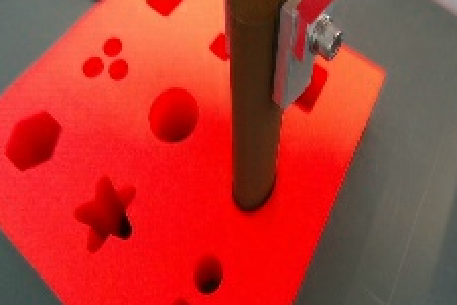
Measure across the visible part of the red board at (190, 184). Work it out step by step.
Actual size ~ 22.7 cm
Edge pixels: (19, 79), (309, 258)
Size in pixels = sqrt((309 - 19)**2 + (258 - 79)**2) = 341 px
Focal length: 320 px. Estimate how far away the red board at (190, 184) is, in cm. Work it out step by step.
Distance = focal length * actual size / size in pixels = 320 * 22.7 / 341 = 21.3 cm
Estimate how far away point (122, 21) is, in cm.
26.2
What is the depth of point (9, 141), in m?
0.212
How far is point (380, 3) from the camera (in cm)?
35.9
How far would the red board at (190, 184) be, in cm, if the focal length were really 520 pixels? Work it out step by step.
Distance = focal length * actual size / size in pixels = 520 * 22.7 / 341 = 34.6 cm
